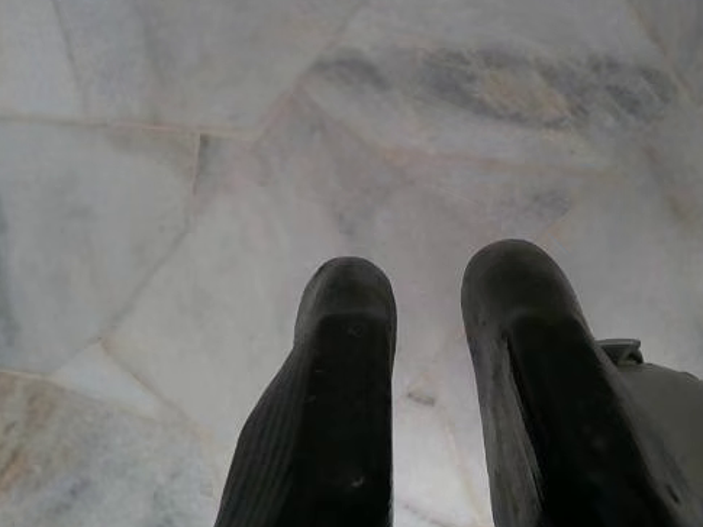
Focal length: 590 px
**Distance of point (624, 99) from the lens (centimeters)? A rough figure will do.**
Around 58cm.

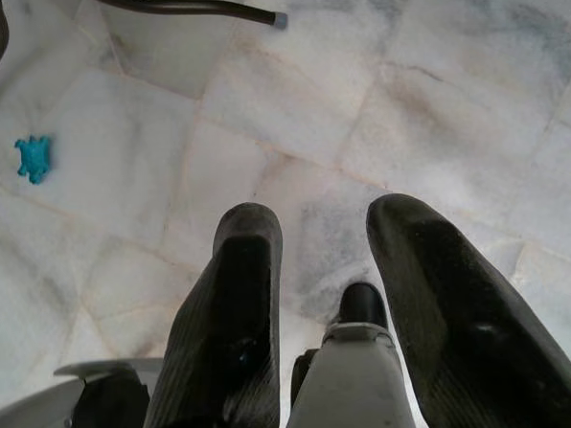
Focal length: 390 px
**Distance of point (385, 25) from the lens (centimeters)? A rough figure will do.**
Around 65cm.

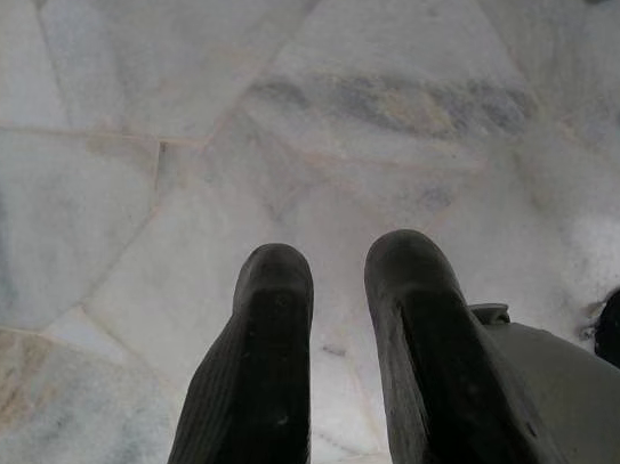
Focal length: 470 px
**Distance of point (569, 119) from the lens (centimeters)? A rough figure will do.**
Around 59cm.

